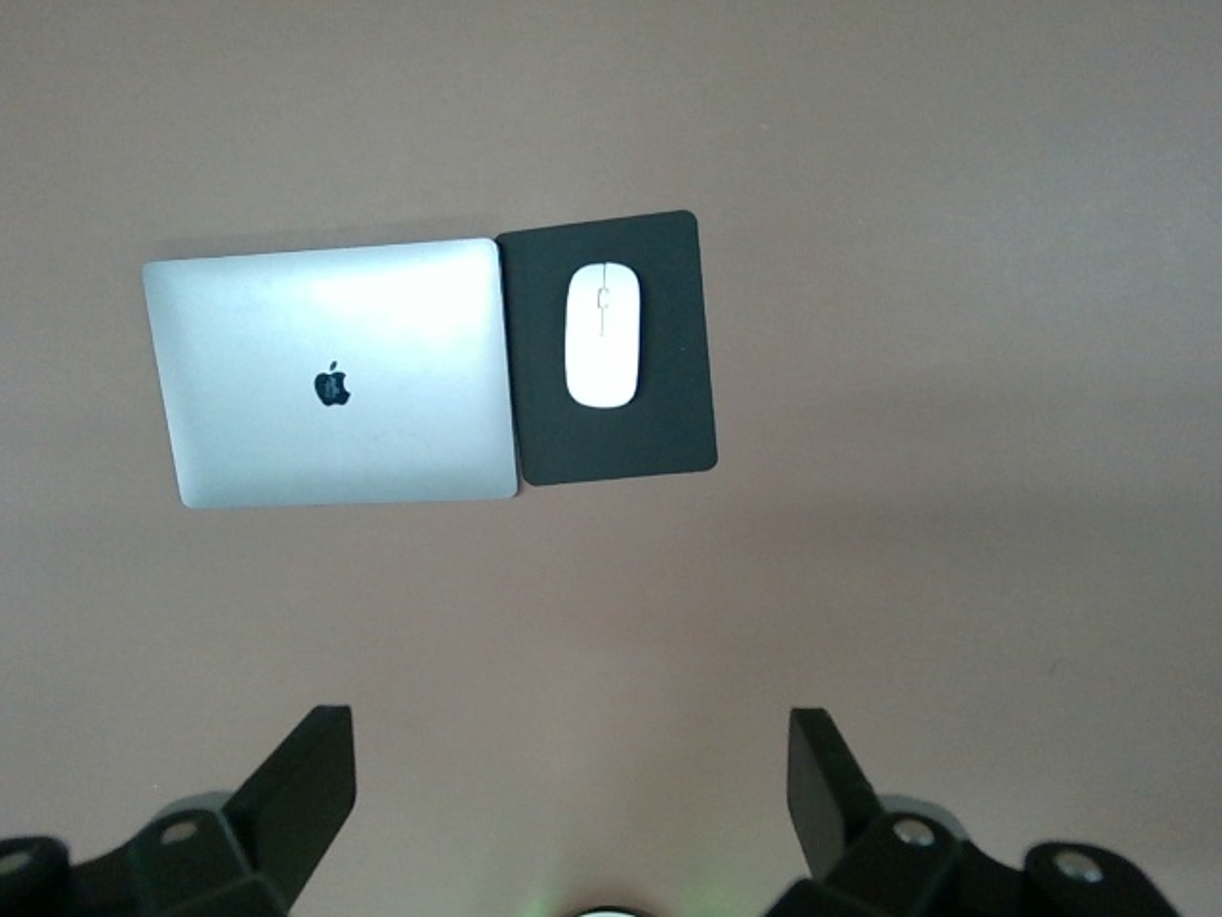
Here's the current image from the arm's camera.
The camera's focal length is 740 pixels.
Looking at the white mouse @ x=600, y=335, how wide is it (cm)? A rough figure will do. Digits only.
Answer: 6
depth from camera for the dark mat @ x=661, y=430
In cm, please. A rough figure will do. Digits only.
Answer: 61
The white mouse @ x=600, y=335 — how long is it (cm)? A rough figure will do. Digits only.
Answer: 11
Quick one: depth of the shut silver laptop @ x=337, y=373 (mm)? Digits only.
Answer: 611
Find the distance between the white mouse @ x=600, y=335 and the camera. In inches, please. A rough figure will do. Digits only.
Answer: 23
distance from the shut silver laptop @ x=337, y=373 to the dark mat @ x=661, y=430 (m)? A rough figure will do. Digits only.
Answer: 0.27
